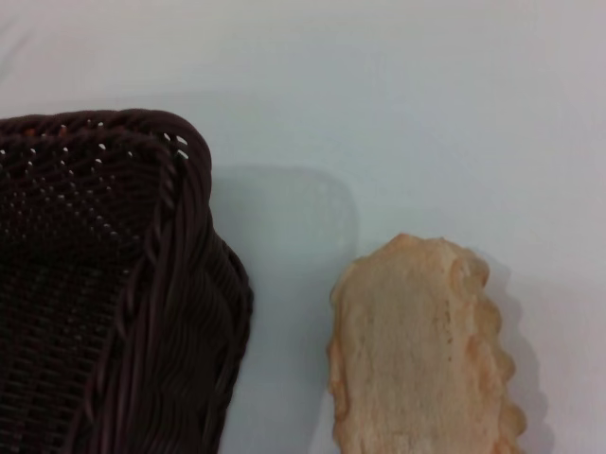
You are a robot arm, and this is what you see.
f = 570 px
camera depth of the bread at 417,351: 192 mm
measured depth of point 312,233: 284 mm
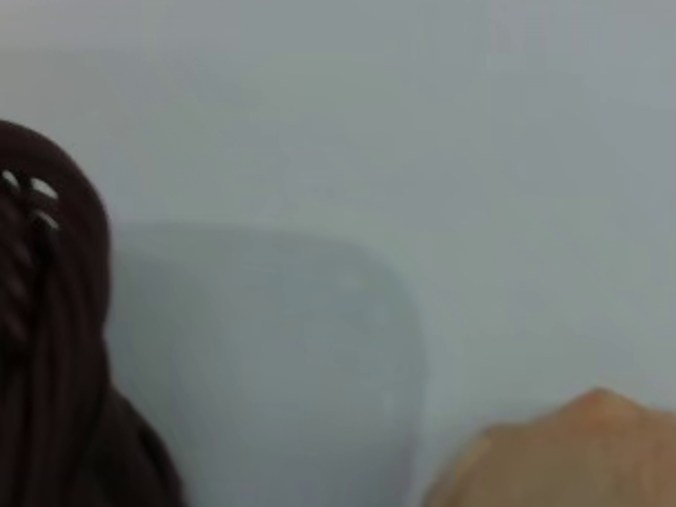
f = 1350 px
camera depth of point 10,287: 209 mm
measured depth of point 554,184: 309 mm
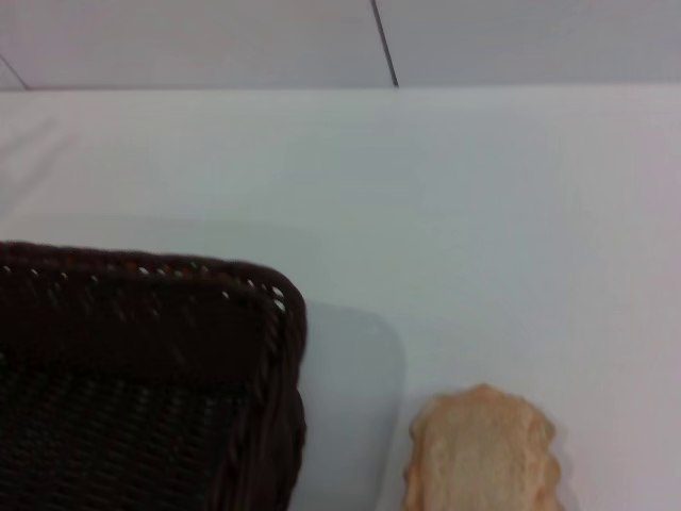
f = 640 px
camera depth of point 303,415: 337 mm
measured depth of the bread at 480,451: 265 mm
